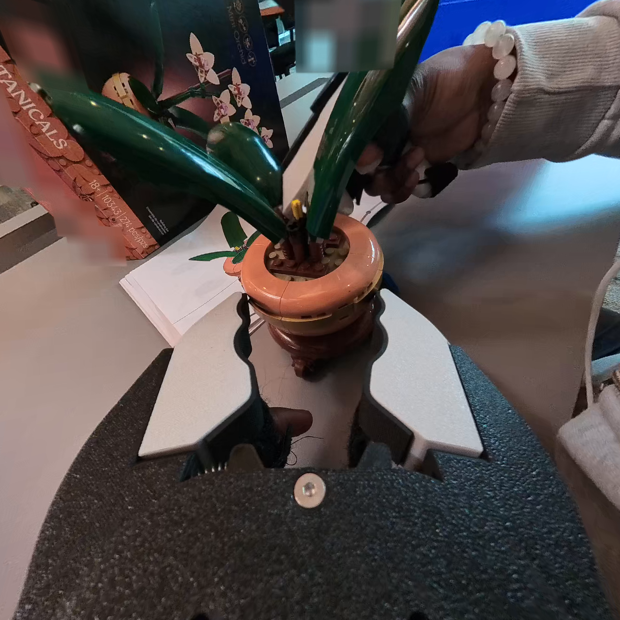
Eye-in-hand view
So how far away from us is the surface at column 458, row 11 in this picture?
29.6 cm
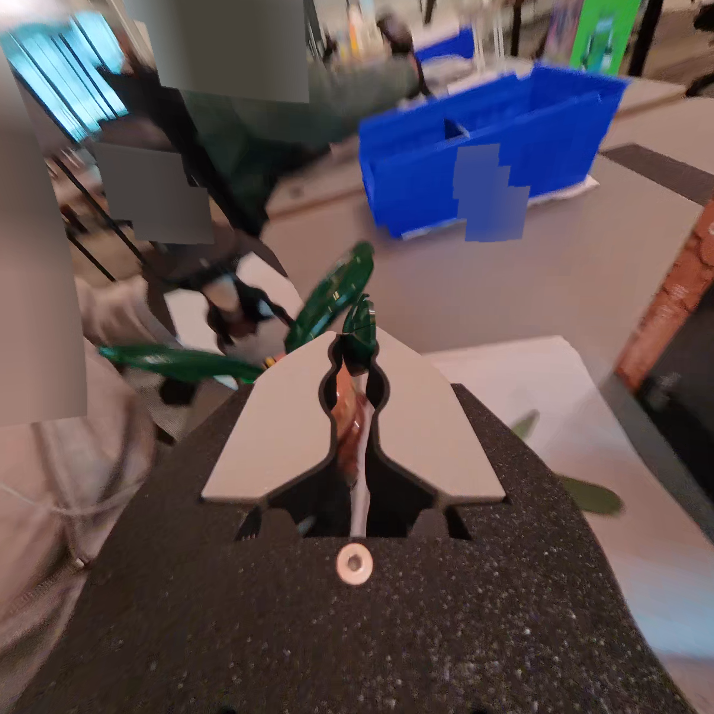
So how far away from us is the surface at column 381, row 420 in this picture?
8.1 cm
